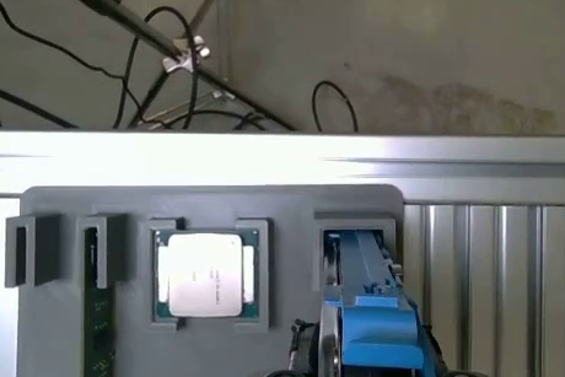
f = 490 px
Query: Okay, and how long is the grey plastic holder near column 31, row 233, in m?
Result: 0.035 meters
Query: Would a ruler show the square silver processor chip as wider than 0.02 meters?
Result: yes
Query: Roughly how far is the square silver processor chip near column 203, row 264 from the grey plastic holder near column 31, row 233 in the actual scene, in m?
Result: 0.085 meters
